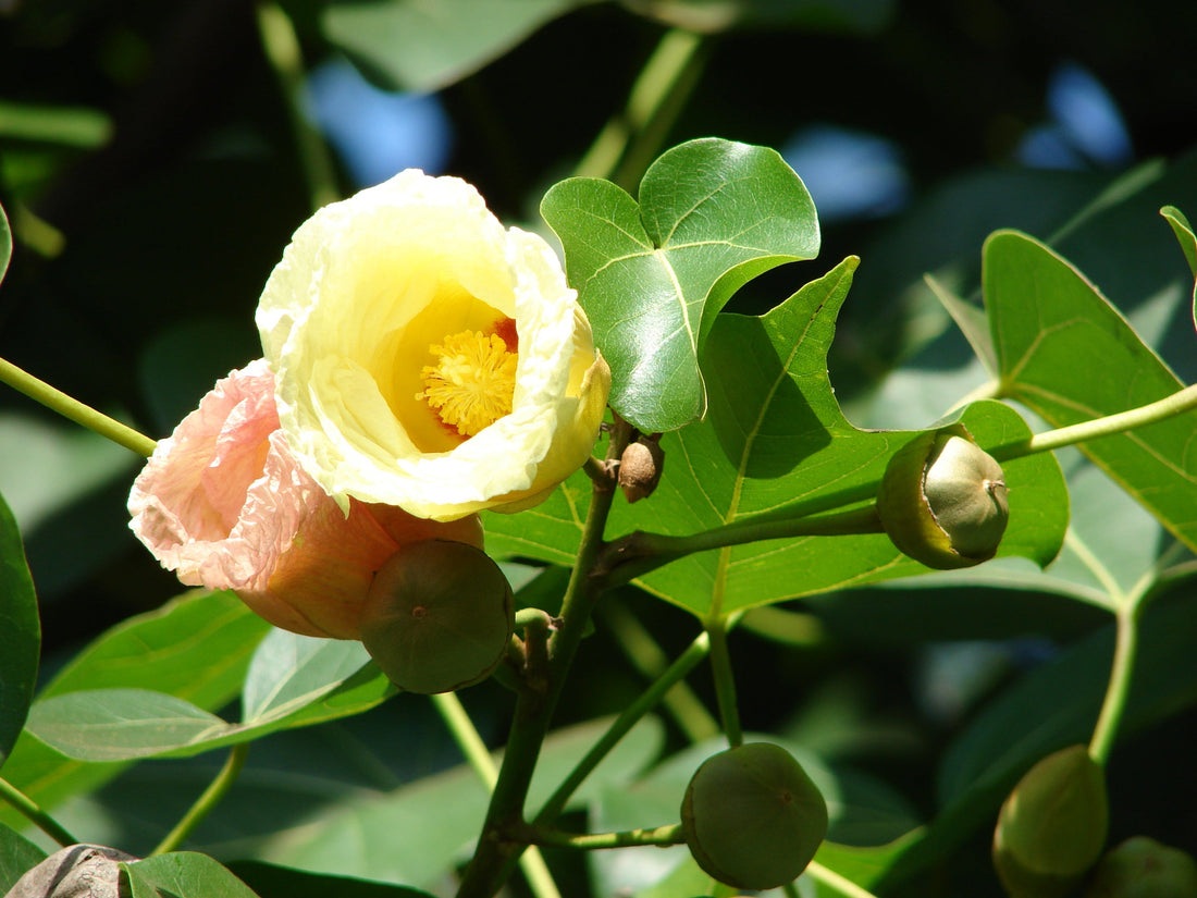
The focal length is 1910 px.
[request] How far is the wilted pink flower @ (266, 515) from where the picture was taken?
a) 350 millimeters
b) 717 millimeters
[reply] a) 350 millimeters
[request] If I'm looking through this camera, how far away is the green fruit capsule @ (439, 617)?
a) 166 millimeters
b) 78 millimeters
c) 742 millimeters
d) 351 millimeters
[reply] d) 351 millimeters
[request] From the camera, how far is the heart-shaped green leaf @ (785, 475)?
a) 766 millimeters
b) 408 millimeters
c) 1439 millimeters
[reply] b) 408 millimeters
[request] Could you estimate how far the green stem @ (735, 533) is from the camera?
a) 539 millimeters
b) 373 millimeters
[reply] b) 373 millimeters
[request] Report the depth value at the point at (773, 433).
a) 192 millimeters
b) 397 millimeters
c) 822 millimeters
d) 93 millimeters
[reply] b) 397 millimeters
